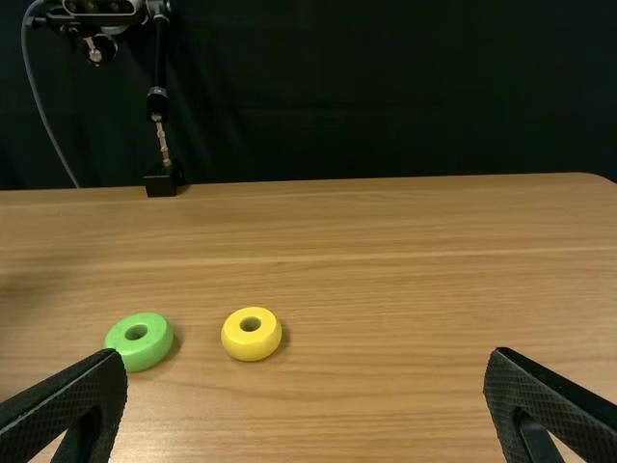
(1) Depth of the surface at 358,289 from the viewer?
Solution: Around 37.4 cm.
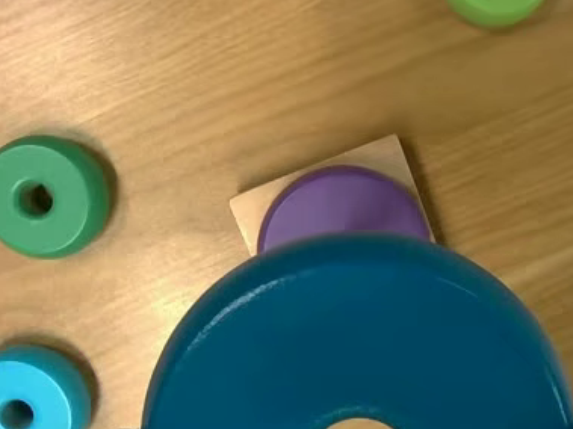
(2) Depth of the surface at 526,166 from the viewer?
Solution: Around 28.8 cm.
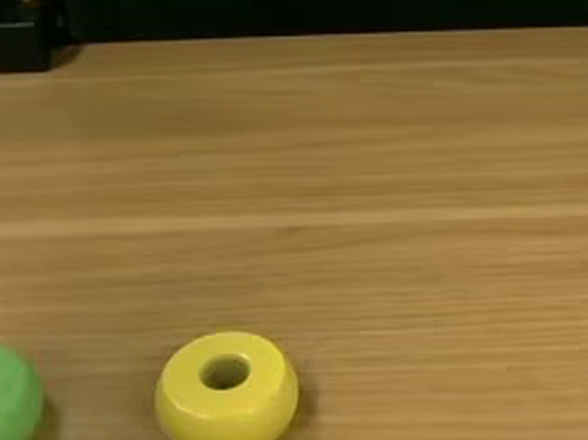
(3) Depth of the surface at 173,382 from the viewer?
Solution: Around 31.2 cm.
